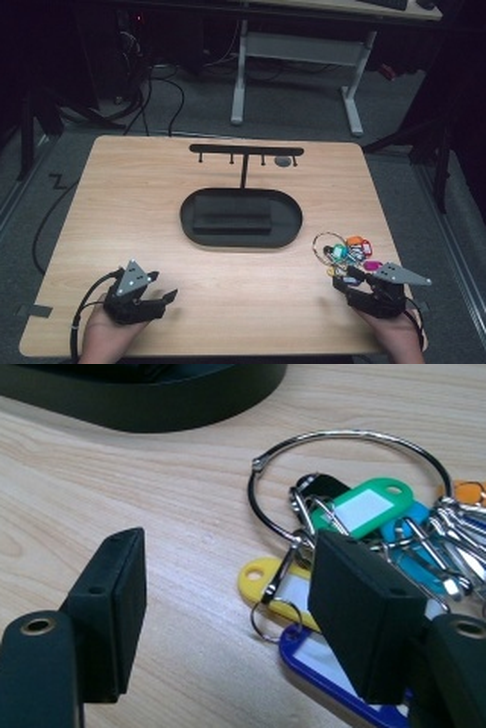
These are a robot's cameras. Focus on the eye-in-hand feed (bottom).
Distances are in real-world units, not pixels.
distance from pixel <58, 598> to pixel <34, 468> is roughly 4 in
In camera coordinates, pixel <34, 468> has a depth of 8 in.
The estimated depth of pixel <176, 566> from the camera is 6 in.
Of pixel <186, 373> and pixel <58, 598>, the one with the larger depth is pixel <186, 373>.
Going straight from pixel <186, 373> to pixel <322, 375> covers 4 in.
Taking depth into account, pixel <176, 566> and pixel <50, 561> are 2 in apart.
